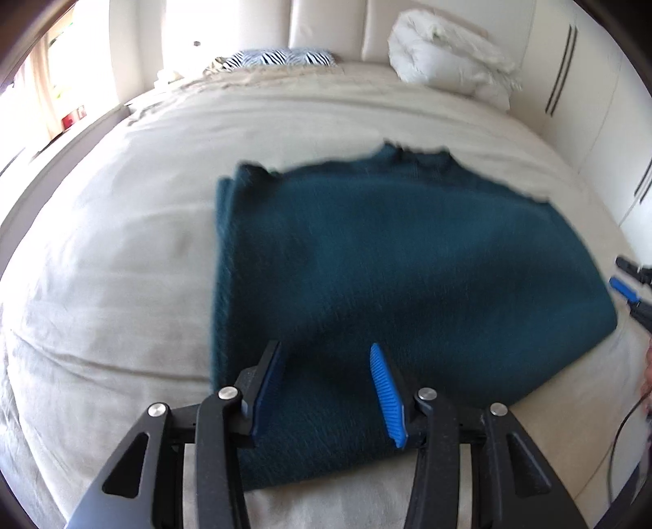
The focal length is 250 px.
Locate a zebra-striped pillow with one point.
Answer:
(285, 57)

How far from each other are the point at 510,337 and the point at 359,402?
0.12 m

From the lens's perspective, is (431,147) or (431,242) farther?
(431,147)

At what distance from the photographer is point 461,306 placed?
0.15m

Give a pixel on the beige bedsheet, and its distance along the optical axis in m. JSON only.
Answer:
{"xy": [122, 244], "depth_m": 0.171}

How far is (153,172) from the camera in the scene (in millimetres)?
241

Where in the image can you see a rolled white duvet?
(448, 69)

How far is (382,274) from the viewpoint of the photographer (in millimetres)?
149

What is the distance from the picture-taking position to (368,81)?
708mm

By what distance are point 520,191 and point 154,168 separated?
0.57 m

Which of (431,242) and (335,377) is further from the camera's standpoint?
(431,242)

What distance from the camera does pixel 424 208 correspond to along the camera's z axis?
182mm

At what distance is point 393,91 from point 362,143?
57.7 cm

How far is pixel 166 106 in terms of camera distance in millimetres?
446

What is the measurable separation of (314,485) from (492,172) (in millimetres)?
486

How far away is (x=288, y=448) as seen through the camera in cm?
10.0

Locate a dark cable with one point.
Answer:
(618,433)

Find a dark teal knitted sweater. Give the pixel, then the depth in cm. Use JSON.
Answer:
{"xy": [387, 265], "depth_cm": 15.3}

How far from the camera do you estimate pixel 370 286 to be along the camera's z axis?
145 mm

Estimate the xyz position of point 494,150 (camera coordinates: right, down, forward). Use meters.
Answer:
(0.382, -0.299, 0.416)

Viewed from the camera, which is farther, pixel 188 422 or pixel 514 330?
pixel 514 330

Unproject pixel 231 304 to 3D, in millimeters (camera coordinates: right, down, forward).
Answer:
(-53, 12, 134)
